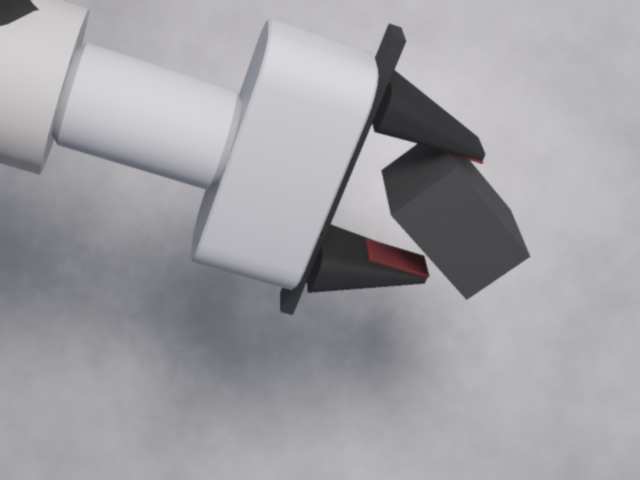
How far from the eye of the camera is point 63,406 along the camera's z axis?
0.714 metres

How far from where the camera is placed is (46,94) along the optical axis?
399mm

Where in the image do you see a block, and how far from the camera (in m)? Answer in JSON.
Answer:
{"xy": [454, 217], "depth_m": 0.444}

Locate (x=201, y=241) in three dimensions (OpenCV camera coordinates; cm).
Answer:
(-4.7, 0.1, 44.2)

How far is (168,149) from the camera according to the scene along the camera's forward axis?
1.391 ft

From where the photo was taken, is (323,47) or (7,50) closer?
(7,50)

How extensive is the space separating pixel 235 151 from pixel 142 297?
0.314m

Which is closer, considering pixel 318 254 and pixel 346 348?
pixel 318 254

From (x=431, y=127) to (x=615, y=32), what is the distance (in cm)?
34.7

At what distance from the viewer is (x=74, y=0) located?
0.730 meters

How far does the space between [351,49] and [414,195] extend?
0.204ft

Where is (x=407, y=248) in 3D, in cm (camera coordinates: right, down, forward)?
(5.6, 0.5, 72.0)

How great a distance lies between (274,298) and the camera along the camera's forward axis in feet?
2.357

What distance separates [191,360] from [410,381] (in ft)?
0.462

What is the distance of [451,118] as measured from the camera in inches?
17.76

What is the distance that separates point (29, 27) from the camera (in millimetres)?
401

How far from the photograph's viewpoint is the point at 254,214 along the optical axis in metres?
0.437
